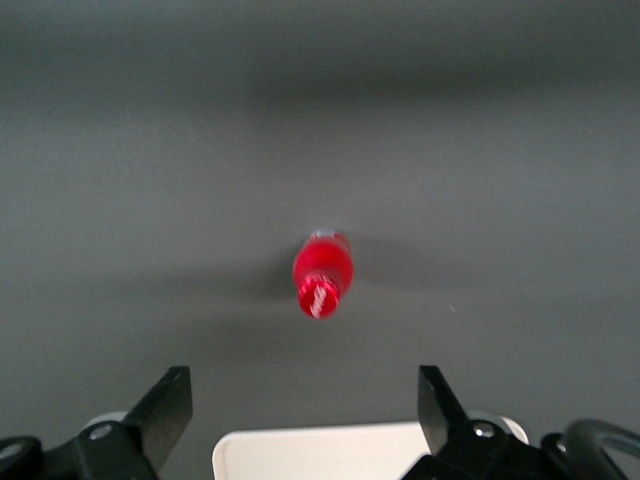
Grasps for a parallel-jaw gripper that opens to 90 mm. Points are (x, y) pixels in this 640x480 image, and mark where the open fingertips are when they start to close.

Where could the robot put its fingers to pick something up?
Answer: [[279, 294], [359, 268]]

